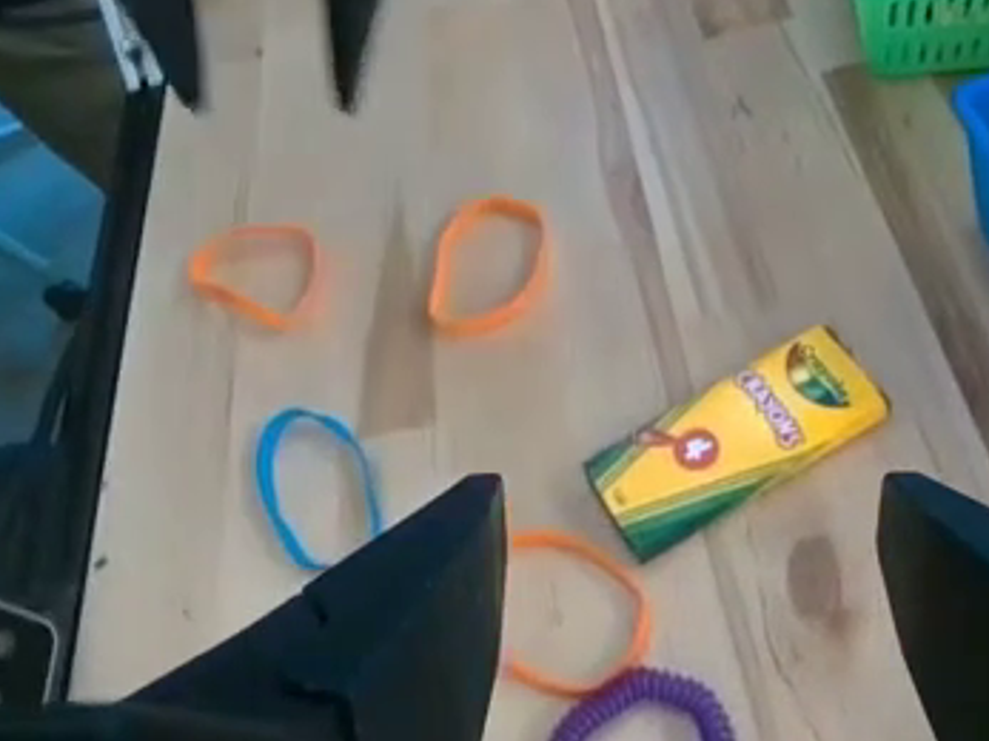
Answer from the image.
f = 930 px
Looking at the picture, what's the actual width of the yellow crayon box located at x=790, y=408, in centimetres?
3.9 centimetres
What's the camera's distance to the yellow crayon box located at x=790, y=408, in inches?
12.1 inches
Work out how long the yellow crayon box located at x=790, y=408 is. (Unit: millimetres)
96 millimetres
